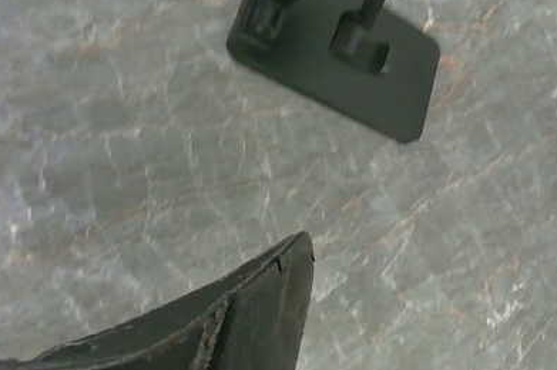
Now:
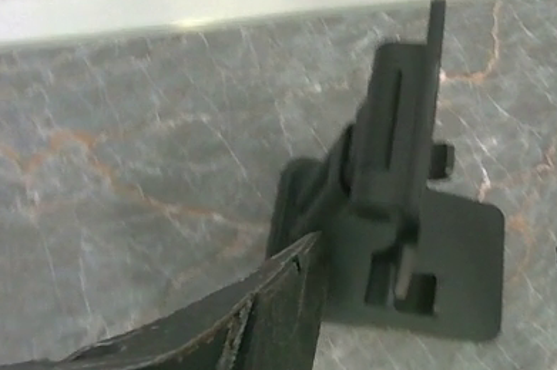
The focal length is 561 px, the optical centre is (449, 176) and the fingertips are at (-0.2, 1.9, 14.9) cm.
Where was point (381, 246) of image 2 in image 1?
[351, 8]
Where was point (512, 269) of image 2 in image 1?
[436, 97]
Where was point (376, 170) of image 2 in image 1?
out of view
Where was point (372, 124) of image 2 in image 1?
out of view
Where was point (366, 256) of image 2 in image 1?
[336, 14]
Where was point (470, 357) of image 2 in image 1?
[391, 153]
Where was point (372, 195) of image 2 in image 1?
out of view
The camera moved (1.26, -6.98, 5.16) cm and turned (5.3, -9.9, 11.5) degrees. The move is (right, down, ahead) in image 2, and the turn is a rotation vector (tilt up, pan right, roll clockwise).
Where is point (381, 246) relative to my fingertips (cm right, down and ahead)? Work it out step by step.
Match in image 1: (351, 8)
Lens distortion: small
Corrected for the turn = (351, 8) rotated by (-5.3, 9.9, -11.5) degrees = (424, 78)
Shift in y = 78 - 246 = -168 px
Pixels from centre = 78 - 176 = -98 px
Depth = (focal length * move down - pixels from centre * move ahead) / shift = (561 * (-6.98) - (-98) * 5.16) / (-168) = (-3915.78 - (-505.68)) / (-168) = -3410.1 / (-168) = 20.3 cm
Right of the camera = (x - centre x) * depth / focal length = (381 - 449) * 20.3 / 561 = -2.5 cm
Down from the camera = (y - centre y) * depth / focal length = (246 - 176) * 20.3 / 561 = 2.5 cm
Offset = (right, down, depth) - fingertips = (-2.5, 2.5, 20.3) - (-0.2, 1.9, 14.9) = (-2.3, 0.6, 5.4) cm
If I closed now, would that point be between the fingertips? no
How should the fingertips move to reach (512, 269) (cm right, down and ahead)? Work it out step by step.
Match in image 1: (436, 97)
Lens distortion: small
Corrected for the turn = (436, 97) rotated by (-5.3, 9.9, -11.5) degrees = (522, 143)
Shift in y = 143 - 269 = -126 px
Pixels from centre = 143 - 176 = -33 px
Depth = (focal length * move down - pixels from centre * move ahead) / shift = (561 * (-6.98) - (-33) * 5.16) / (-126) = (-3915.78 - (-170.28)) / (-126) = -3745.5 / (-126) = 29.7 cm
Right of the camera = (x - centre x) * depth / focal length = (512 - 449) * 29.7 / 561 = 3.3 cm
Down from the camera = (y - centre y) * depth / focal length = (269 - 176) * 29.7 / 561 = 4.9 cm
Offset = (right, down, depth) - fingertips = (3.3, 4.9, 29.7) - (-0.2, 1.9, 14.9) = (3.5, 3.0, 14.8) cm
If I closed now, would that point be between the fingertips? no
